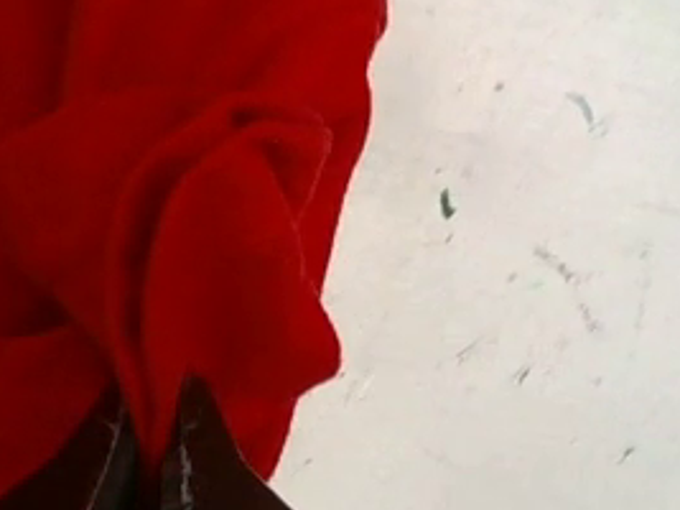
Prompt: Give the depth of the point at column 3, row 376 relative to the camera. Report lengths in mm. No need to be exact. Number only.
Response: 201

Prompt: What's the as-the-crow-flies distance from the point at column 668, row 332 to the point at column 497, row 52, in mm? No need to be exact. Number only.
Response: 110

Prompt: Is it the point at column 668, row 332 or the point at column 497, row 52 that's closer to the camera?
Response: point at column 497, row 52

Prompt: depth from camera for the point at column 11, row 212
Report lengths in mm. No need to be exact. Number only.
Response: 201

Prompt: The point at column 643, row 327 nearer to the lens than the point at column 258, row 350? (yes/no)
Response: No

